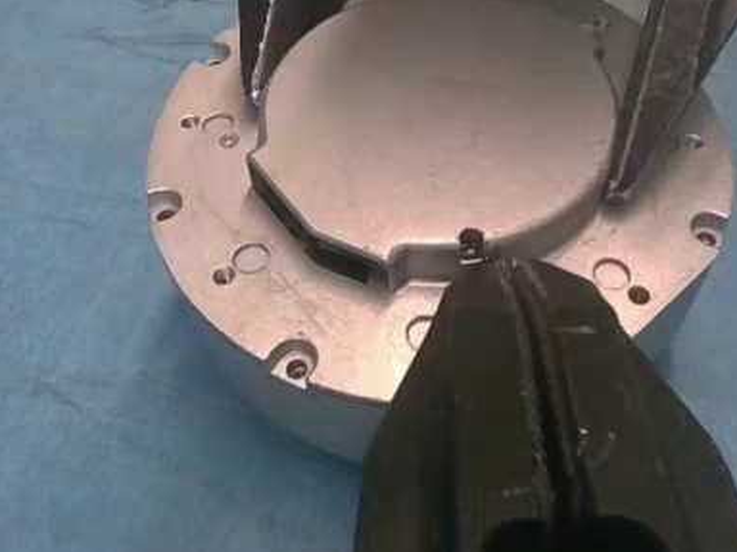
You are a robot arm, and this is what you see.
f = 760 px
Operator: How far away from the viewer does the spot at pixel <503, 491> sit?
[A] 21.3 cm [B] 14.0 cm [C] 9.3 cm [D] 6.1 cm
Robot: D
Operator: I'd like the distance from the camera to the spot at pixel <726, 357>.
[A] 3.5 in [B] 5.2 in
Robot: B
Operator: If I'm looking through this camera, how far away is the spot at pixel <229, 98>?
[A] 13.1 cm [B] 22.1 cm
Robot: A
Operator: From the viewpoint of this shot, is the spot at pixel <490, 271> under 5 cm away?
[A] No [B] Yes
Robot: A
